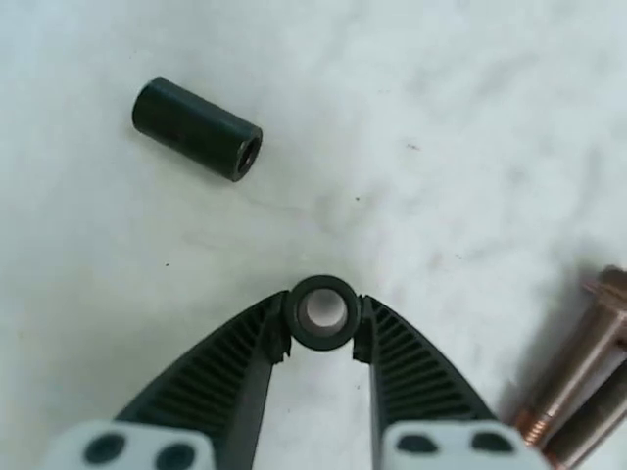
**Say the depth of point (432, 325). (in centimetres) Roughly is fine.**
14

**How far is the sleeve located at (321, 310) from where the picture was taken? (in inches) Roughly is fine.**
6

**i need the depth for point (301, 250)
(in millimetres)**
143

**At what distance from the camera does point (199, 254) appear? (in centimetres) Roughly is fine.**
15

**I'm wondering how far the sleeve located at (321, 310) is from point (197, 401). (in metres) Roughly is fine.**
0.06

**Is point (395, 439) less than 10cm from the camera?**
Yes.

